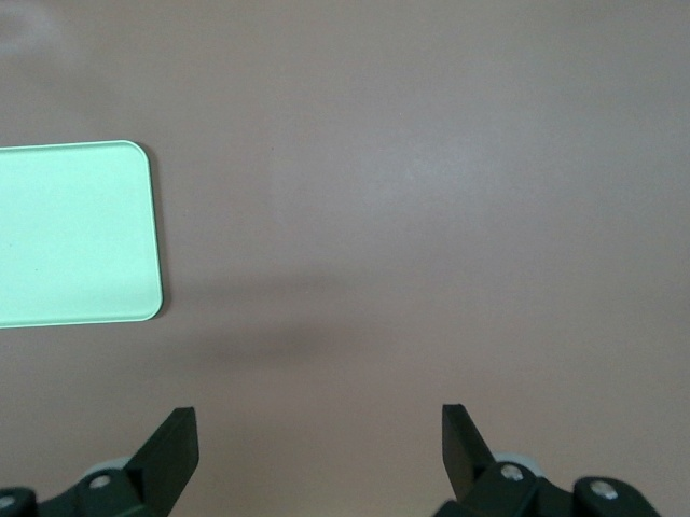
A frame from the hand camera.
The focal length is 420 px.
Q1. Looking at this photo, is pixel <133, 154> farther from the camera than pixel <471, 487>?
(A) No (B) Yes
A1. B

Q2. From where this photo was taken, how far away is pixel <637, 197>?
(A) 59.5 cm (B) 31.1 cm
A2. A

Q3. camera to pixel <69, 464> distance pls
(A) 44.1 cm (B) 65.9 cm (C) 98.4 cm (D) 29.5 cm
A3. B

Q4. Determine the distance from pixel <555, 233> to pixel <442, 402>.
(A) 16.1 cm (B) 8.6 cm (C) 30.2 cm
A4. C

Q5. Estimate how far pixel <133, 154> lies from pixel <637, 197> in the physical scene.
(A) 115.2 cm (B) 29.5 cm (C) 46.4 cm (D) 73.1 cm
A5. D

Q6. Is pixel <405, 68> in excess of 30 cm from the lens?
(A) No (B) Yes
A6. B

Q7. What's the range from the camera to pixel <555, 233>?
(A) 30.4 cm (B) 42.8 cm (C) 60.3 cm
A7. C

